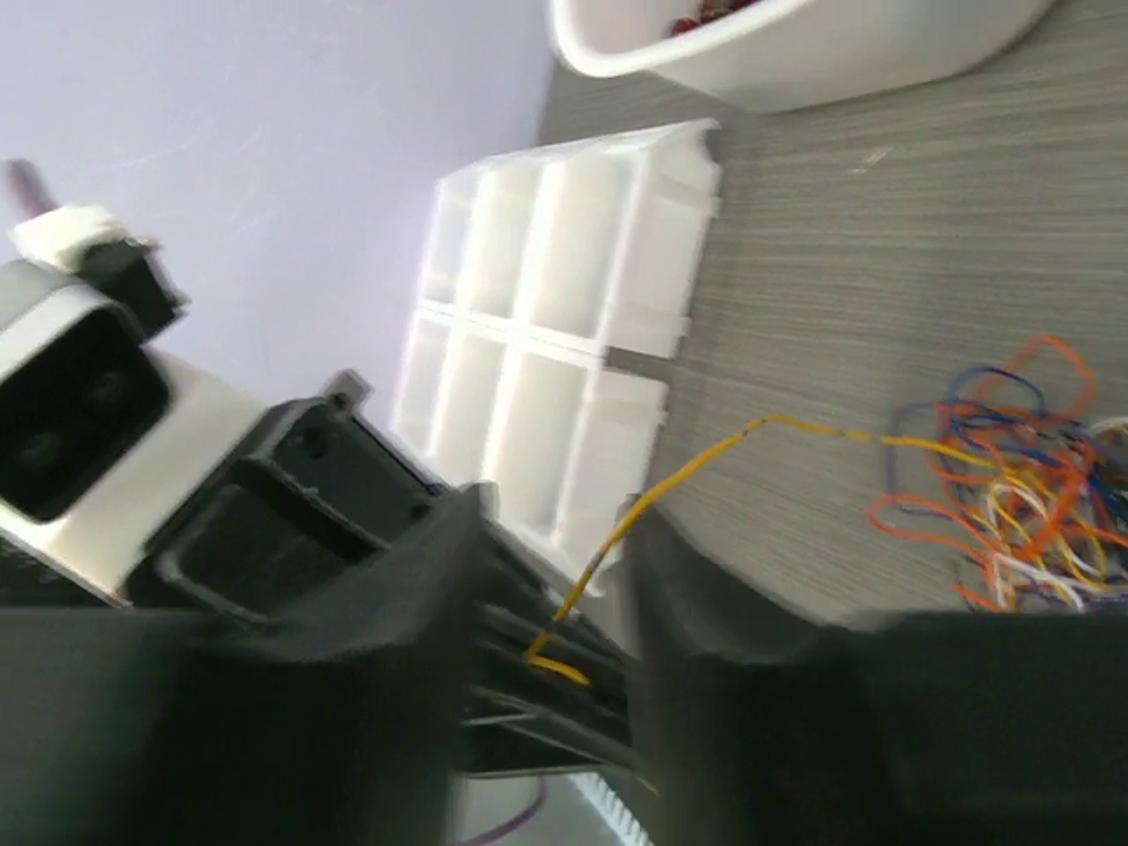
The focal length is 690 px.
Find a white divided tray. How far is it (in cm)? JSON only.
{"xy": [561, 256], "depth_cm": 56.1}
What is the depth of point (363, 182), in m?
0.728
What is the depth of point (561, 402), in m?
0.595
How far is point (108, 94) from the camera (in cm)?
59.7
